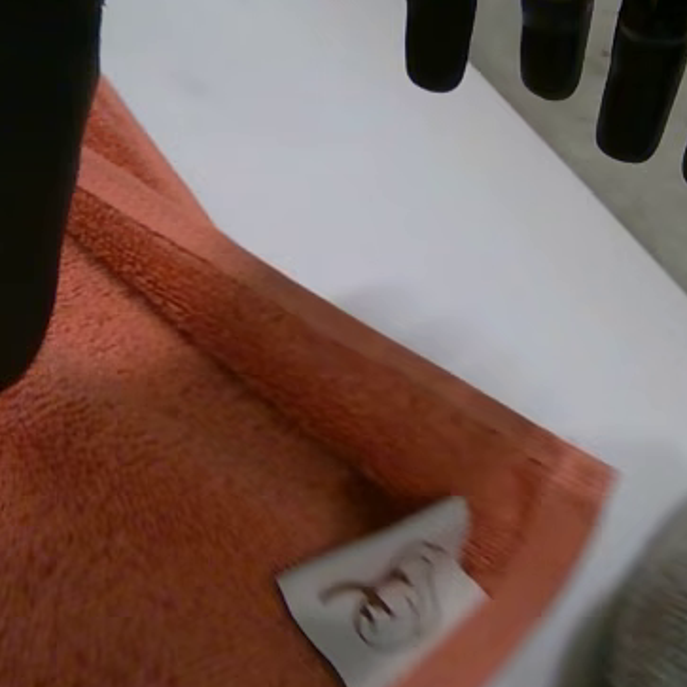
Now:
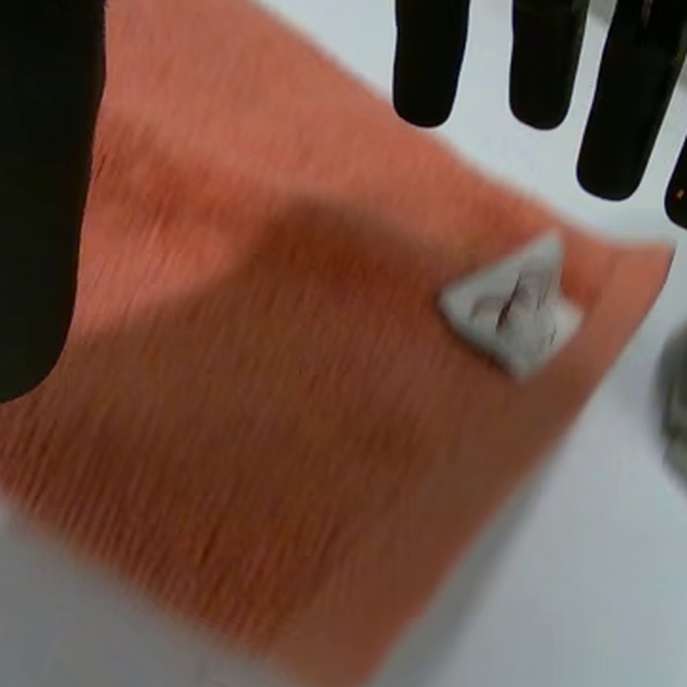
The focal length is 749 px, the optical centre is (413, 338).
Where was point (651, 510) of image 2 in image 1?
out of view
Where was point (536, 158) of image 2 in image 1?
[486, 357]
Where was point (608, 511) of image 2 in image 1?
out of view
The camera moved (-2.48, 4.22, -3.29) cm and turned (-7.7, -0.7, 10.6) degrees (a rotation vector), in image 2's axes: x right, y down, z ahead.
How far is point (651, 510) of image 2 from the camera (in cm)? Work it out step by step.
Same point in image 1: out of view, so can't triangulate
Depth by eye: about 21.2 cm
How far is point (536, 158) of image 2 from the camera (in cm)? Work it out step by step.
Same point in image 1: (486, 357)
Lens distortion: small
With the camera's turn undone = (486, 357) rotated by (7.7, 0.7, -10.6) degrees = (489, 242)
Shift in y = 242 - 158 = 84 px
Pixels from centre = 242 - 338 = -96 px
Depth = (focal length * move down - pixels from centre * move ahead) / shift = (749 * 4.22 - (-96) * (-3.29)) / 84 = (3160.78 - 315.84) / 84 = 2844.94 / 84 = 33.9 cm
